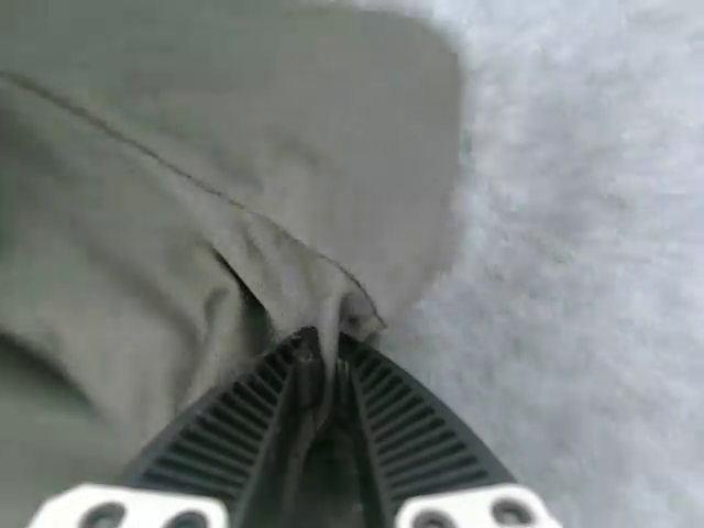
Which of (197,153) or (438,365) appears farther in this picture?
(438,365)

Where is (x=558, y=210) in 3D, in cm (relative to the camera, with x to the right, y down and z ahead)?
(6.7, -1.9, 17.1)

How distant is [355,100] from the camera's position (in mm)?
146

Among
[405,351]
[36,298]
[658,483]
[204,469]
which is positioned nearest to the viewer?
[204,469]

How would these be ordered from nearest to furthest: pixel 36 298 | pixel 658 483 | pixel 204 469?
pixel 204 469
pixel 36 298
pixel 658 483

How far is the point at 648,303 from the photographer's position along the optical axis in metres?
0.18

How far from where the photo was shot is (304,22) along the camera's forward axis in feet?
0.47

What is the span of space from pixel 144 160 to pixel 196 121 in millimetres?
17

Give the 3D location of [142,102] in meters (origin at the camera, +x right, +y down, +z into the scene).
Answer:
(-0.059, -0.043, 0.133)

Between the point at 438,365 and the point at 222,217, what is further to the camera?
the point at 438,365

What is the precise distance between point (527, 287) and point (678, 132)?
0.267ft

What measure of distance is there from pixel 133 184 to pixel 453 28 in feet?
0.36

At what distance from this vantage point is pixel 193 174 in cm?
13.6

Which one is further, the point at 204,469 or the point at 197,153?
the point at 197,153

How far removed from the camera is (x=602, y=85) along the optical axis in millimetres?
173

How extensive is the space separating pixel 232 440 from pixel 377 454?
0.03 m

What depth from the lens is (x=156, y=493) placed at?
75 mm

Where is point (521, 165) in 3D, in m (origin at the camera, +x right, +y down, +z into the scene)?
(0.054, -0.033, 0.168)

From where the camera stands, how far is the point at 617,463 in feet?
0.59

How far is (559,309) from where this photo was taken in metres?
0.17

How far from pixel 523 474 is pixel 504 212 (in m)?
0.09

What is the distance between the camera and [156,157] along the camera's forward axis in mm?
135

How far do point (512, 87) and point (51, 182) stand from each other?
0.14 metres
